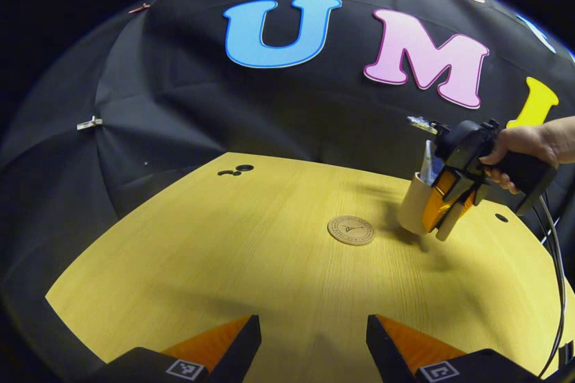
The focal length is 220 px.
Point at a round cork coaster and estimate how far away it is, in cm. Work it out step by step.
Pixel: (351, 230)
Endpoints: (327, 224), (374, 236)
Size in the image = √((374 − 327)² + (236 − 224)²) = 49 px
True size ≈ 9.0 cm
Distance = focal length × true size / size in the image = 220 × 9.0 / 49 = 40.4 cm
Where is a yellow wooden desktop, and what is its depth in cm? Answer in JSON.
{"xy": [262, 272], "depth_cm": 29.0}
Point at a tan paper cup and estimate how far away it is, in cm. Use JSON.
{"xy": [412, 203], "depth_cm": 33.2}
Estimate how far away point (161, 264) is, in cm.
26.6
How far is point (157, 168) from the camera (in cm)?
56.8
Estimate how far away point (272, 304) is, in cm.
24.8
